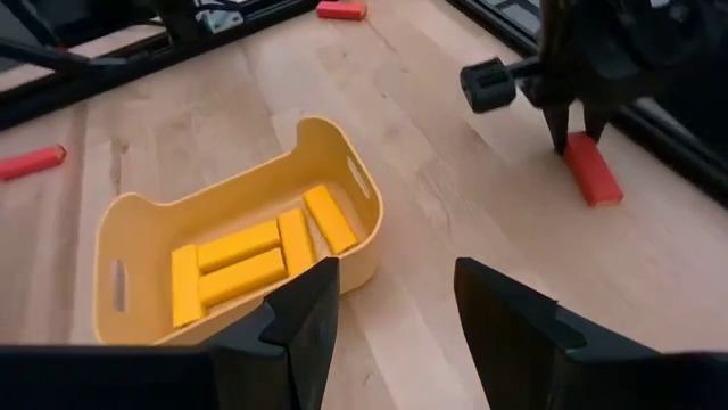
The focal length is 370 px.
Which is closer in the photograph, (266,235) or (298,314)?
(298,314)

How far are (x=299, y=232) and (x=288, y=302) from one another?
247mm

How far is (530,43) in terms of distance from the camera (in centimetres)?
41.3

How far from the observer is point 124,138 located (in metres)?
0.467

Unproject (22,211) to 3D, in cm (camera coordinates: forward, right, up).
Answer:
(41.9, -39.6, -0.6)

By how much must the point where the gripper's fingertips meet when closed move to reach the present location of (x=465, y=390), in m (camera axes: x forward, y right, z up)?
(0.134, 0.056, -0.104)

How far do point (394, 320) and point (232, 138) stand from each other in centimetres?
28.8

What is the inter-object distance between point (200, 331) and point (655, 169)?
37.9 cm

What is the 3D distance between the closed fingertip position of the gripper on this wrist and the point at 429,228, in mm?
214

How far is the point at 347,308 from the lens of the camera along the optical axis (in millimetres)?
290

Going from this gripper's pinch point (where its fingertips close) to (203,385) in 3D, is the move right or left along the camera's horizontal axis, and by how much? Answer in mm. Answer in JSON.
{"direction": "left", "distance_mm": 26}

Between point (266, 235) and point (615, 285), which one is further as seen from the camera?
point (266, 235)

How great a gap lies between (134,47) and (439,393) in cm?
62.3

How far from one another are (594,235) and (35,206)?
0.578 metres

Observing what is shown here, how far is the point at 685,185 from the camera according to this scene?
300 mm

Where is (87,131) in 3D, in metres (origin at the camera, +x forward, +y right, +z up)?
(0.488, -0.375, 0.101)

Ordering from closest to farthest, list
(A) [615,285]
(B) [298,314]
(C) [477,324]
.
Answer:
(B) [298,314], (C) [477,324], (A) [615,285]

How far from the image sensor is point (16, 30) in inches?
102.74

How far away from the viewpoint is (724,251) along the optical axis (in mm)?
265

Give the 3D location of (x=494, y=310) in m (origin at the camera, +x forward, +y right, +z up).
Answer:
(0.080, 0.028, -0.023)

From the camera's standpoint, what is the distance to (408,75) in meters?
0.443

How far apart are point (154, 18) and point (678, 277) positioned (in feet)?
2.236

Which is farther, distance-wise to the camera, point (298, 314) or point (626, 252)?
point (626, 252)

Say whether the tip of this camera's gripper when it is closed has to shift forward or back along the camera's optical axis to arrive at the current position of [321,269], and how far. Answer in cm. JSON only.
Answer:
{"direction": "back", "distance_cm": 1.7}

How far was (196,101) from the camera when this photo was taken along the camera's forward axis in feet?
1.595

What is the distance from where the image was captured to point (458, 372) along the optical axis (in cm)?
25.0

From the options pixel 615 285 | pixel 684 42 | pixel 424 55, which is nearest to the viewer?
pixel 684 42
